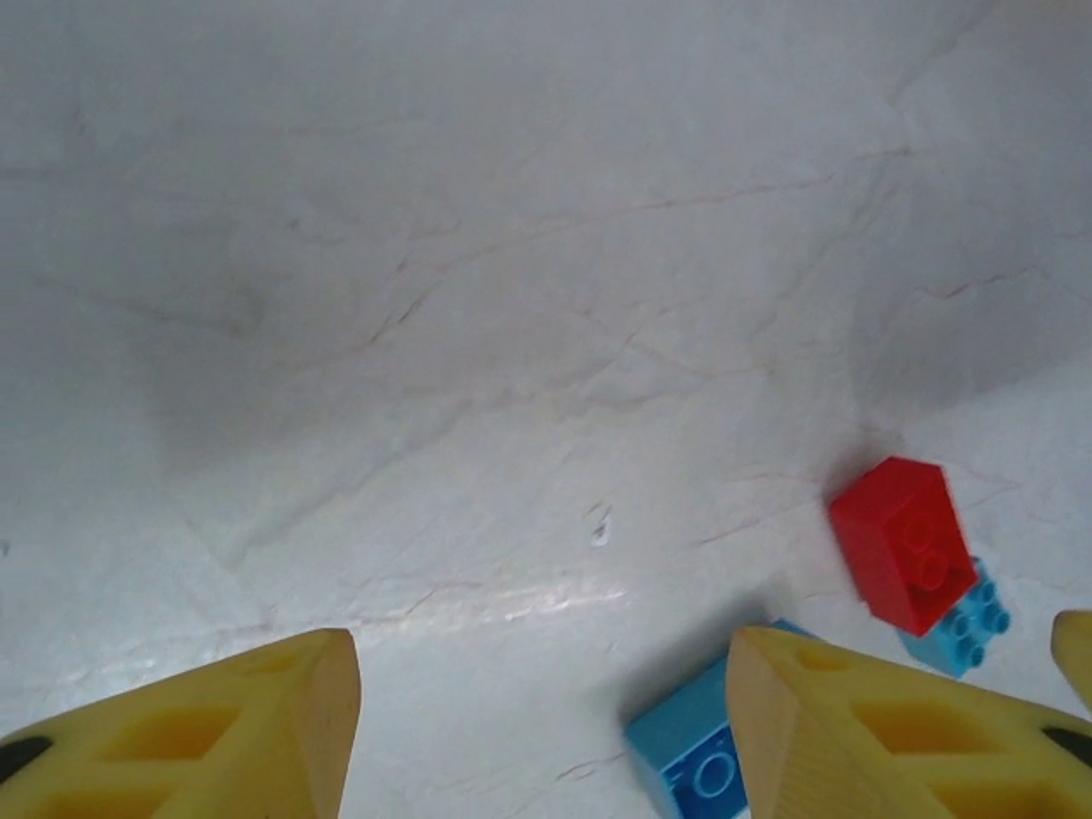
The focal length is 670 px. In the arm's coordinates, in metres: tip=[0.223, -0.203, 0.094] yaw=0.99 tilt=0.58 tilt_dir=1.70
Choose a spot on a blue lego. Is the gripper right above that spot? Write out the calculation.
Blue lego: pixel (952, 649)
Where the gripper would land: (396, 530)
Offset right in the image ≈ 0.188 m
Offset up in the image ≈ -0.060 m
Image right, in the arm's axes = (cos(yaw), sin(yaw)) = (cos(0.99), sin(0.99)) = (0.549, 0.836)
Image up, in the arm's axes = (-sin(yaw), cos(yaw)) = (-0.836, 0.549)
Move = offset right × image right + offset up × image up = 0.188 × (0.549, 0.836) + (-0.060) × (-0.836, 0.549) = (0.153, 0.124) m
New position = tip + move = (0.223, -0.203) + (0.153, 0.124) = (0.376, -0.079) m
Length of the move = √(0.153² + 0.124²) = 0.197 m
Lined up (within 0.02 m)? 0.197 ≥ 0.02, so no
